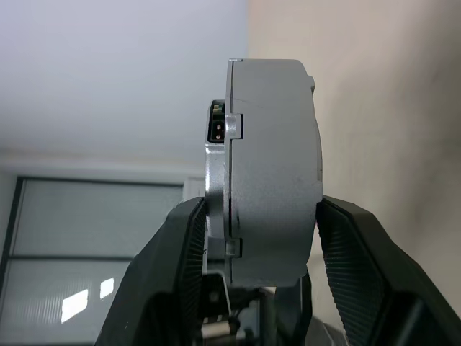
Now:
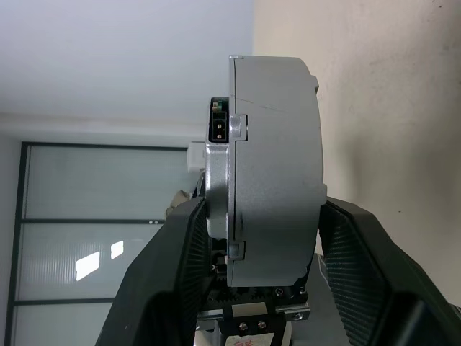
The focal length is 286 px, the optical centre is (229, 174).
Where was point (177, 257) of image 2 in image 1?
on the gripper
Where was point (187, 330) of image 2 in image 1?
on the gripper
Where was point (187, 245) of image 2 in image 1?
on the gripper
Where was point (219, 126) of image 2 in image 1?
on the gripper
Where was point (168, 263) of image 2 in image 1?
on the gripper
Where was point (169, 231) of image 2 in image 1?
on the gripper
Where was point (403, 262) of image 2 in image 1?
on the gripper
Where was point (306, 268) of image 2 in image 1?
on the gripper
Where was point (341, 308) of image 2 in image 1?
on the gripper
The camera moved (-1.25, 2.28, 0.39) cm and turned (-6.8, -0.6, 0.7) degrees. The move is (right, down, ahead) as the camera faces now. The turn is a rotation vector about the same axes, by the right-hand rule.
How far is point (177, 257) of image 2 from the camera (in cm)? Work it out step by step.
Same point in image 1: it moves with the camera, so can't triangulate
Estimated depth ~ 6.5 cm
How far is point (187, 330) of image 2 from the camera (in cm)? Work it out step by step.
Same point in image 1: it moves with the camera, so can't triangulate
Estimated depth ~ 6.6 cm
